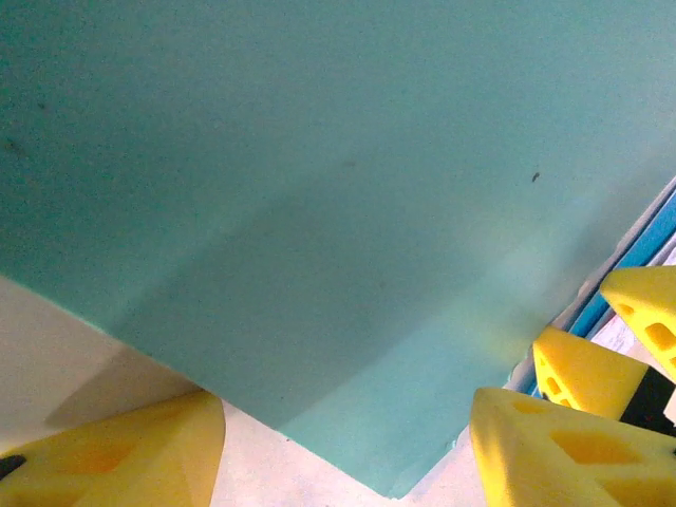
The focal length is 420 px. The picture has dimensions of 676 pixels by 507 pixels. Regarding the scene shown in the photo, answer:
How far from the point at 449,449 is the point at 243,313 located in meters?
0.20

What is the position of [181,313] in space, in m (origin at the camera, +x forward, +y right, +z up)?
(0.062, -0.023, -0.009)

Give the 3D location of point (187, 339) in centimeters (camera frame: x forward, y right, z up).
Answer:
(6.5, -2.4, -1.4)

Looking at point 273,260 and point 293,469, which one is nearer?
point 273,260

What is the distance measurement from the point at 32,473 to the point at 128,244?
1.52 inches

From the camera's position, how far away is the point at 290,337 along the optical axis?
81 mm

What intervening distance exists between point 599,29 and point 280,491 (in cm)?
15.8

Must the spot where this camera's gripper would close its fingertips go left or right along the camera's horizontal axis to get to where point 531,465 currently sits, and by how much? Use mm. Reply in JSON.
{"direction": "right", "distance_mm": 29}

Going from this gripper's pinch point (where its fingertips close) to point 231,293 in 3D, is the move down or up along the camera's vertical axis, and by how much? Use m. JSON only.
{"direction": "up", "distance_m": 0.028}

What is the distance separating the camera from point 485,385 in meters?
0.21

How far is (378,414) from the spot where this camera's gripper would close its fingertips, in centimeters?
4.2

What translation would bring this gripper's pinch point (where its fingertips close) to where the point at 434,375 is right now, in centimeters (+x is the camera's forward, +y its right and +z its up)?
(5.2, 3.2, -0.8)

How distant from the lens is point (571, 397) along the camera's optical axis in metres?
0.21

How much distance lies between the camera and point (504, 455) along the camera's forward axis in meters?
0.07

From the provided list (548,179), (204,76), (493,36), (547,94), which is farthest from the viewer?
(548,179)

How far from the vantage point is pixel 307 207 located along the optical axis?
67 mm

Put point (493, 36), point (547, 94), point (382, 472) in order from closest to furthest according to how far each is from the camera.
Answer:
point (493, 36) < point (547, 94) < point (382, 472)

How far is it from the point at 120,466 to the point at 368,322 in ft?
0.18

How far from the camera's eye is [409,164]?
78 mm

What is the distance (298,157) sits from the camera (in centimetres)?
6.2

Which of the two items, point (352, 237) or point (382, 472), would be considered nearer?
point (352, 237)

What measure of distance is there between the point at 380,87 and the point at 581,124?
0.09m

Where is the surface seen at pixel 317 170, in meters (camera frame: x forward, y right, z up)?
(0.065, -0.003, 0.013)

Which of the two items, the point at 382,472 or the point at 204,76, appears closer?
the point at 204,76

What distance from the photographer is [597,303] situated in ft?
0.92

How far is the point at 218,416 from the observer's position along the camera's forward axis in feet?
0.30

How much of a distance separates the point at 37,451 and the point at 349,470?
0.331 ft
